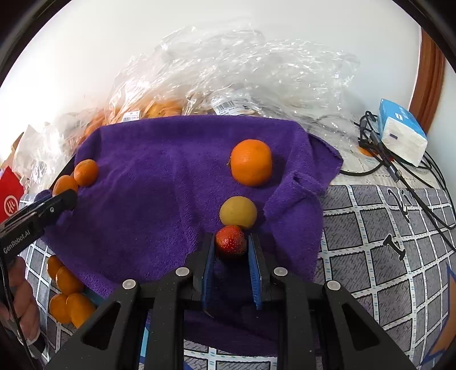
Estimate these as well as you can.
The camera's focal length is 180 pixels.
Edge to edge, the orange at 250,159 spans 3.6 cm.
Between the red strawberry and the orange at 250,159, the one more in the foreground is the red strawberry.
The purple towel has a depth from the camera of 17.2 cm.
